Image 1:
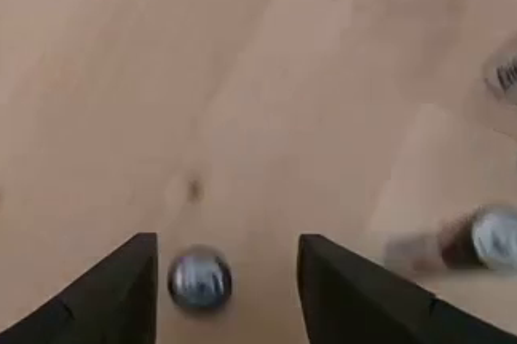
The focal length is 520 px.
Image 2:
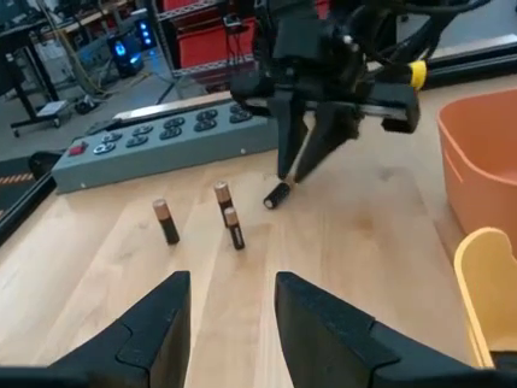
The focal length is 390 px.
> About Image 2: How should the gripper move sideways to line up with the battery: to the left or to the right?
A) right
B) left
B
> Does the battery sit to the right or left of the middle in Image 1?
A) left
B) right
B
